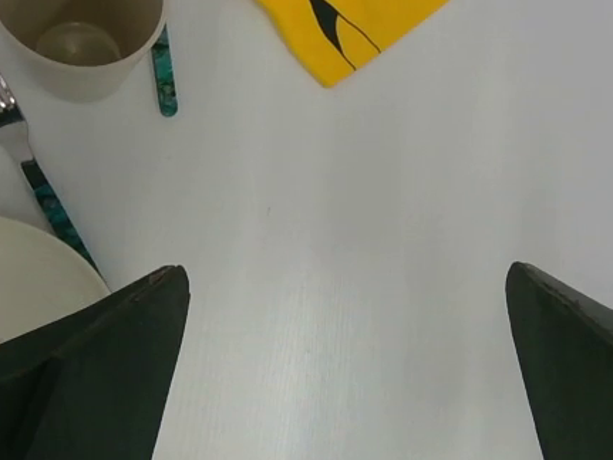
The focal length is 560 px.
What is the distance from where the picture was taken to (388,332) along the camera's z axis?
0.479 metres

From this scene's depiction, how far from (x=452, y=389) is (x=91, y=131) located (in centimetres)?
37.1

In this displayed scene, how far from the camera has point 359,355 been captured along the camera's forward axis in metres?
0.469

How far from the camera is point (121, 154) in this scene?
0.406 meters

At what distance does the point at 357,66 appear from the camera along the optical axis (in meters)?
0.472

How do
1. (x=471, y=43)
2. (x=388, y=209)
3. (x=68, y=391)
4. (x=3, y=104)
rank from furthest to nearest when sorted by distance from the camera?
(x=471, y=43) → (x=388, y=209) → (x=3, y=104) → (x=68, y=391)

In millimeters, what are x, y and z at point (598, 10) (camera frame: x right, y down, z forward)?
(325, -245, 585)

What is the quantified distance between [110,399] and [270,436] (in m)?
0.360

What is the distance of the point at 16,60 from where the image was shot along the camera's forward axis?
0.382 metres

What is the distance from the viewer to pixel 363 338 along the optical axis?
1.545 feet

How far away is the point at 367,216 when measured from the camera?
47.5 centimetres

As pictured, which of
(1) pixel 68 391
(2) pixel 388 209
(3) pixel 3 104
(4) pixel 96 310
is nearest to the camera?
(1) pixel 68 391

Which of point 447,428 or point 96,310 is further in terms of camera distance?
point 447,428

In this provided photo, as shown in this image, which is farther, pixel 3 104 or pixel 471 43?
pixel 471 43

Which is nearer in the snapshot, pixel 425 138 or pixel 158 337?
pixel 158 337

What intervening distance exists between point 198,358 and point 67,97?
206mm

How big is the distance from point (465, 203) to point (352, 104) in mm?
144

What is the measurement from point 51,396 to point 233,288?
349 millimetres

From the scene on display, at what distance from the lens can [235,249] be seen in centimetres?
43.4

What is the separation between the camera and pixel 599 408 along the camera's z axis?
0.301 feet

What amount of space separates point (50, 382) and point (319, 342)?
382 millimetres

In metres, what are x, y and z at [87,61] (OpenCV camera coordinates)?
(-0.155, -0.120, 0.398)

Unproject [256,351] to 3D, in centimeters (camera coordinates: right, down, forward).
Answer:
(-3.8, 9.4, 43.8)
